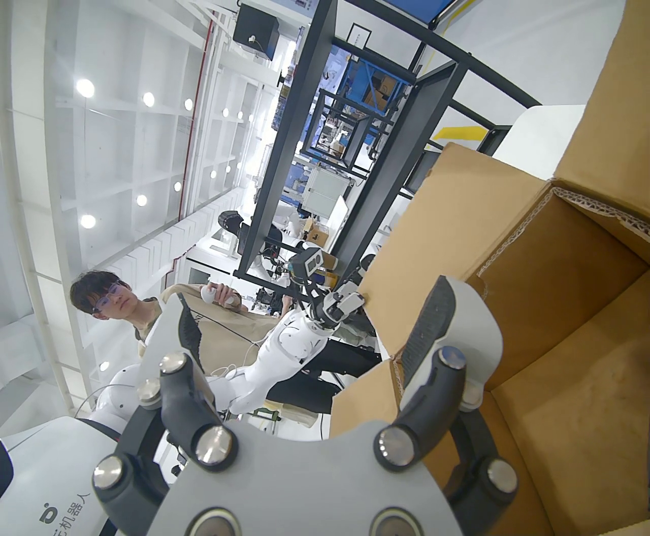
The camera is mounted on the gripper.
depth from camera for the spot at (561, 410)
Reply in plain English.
The distance between the lens and the spot at (561, 410) is 9.3 in.
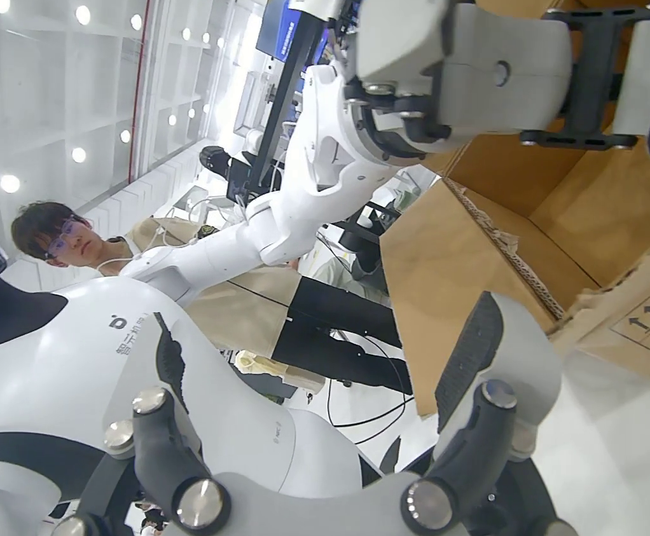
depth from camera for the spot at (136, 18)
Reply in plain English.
The distance between the lens and the spot at (136, 18) is 164.0 in.
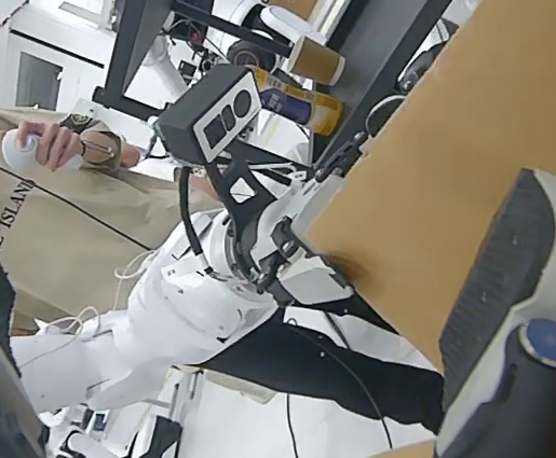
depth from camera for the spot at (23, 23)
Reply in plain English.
The distance between the lens and the spot at (23, 23) is 191.9 in.
